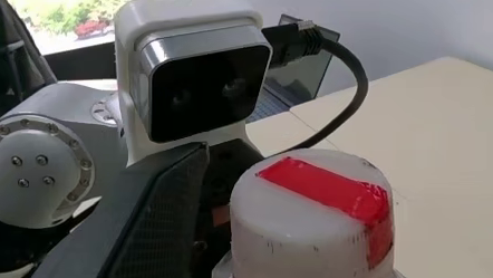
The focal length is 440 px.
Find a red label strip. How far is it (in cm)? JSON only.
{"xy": [363, 200], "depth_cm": 9.3}
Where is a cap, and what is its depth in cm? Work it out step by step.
Location: (310, 209)
Edges: (232, 235), (393, 230)
Span in the image = √((393 − 232)² + (235 − 230)²) = 161 px
Actual span ≈ 3.5 cm
Distance = focal length × actual span / span in the image = 440 × 3.5 / 161 = 9.6 cm
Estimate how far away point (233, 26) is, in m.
0.145
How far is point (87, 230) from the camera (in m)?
0.063
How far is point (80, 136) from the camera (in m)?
0.217
